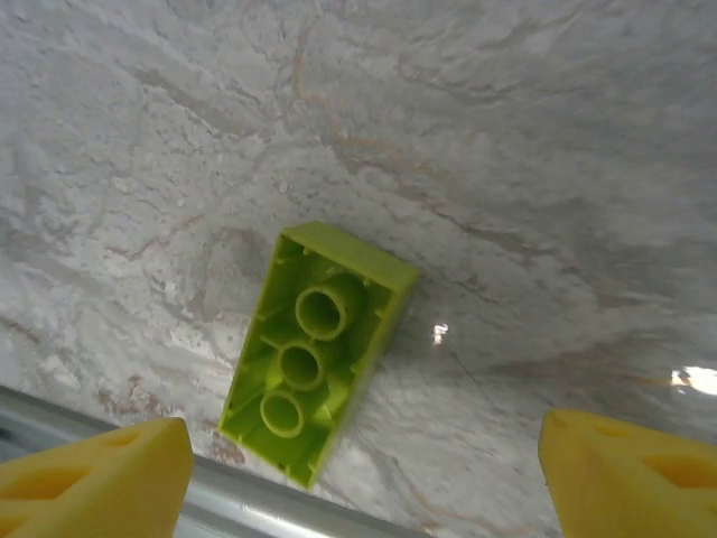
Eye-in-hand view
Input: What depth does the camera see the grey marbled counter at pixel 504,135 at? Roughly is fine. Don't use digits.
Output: ten centimetres
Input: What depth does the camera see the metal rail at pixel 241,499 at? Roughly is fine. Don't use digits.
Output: sixteen centimetres
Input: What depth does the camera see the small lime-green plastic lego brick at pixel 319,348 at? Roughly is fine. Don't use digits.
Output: eleven centimetres
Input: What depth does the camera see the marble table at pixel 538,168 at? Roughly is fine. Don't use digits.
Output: ten centimetres
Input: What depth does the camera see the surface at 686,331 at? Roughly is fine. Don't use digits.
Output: ten centimetres
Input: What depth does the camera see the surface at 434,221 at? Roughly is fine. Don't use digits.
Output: eleven centimetres
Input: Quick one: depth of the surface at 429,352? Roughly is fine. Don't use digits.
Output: twelve centimetres
